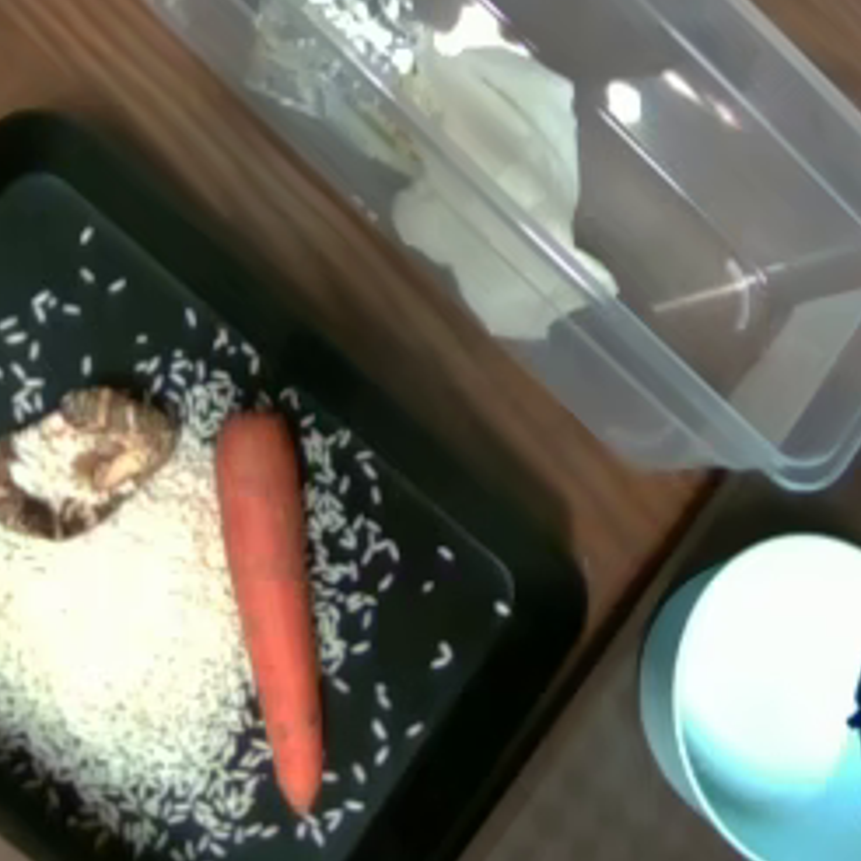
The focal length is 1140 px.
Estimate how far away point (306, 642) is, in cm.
38.9
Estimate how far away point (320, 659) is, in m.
0.408
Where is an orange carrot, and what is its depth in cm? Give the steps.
Location: (257, 460)
Opposite edges: (251, 413), (295, 809)
Size in the image = sqrt((295 - 251)^2 + (809 - 413)^2) = 398 px
True size: about 13.5 cm
Depth = focal length * true size / size in the image = 1140 * 13.5 / 398 = 38.7 cm
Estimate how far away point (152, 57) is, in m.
0.449
